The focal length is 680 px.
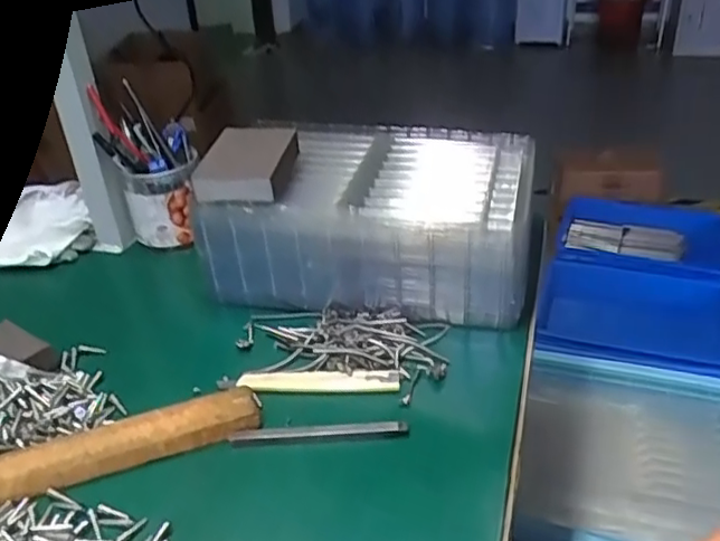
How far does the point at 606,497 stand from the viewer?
0.741 m

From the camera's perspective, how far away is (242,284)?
59.1 centimetres

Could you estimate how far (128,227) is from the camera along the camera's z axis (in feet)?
2.254

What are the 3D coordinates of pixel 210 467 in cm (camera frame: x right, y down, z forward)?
(-10.1, 13.3, 46.2)

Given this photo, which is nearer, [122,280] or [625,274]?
[122,280]

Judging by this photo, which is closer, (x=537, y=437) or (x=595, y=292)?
(x=537, y=437)

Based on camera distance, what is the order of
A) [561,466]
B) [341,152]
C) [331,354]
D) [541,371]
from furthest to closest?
[541,371], [561,466], [341,152], [331,354]

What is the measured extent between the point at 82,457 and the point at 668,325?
1410 mm

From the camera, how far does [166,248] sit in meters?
0.689

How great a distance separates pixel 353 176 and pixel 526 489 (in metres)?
0.411

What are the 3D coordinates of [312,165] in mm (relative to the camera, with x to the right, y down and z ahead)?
(-42, -92, 605)

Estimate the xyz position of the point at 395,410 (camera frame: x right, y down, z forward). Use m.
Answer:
(0.026, 0.102, 0.497)

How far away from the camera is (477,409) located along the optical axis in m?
0.503

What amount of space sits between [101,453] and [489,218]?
32.5 cm

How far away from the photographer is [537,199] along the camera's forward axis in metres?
1.966

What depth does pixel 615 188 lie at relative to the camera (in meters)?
1.864

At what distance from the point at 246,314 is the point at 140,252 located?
15.5 centimetres

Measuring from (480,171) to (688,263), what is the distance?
118.0 cm

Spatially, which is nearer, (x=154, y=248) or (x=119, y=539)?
(x=119, y=539)

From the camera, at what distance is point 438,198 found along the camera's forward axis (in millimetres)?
714

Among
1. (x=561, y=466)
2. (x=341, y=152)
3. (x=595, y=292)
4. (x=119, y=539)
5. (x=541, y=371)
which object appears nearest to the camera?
(x=119, y=539)

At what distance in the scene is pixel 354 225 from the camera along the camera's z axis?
533 millimetres

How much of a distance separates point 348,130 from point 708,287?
1.245 meters
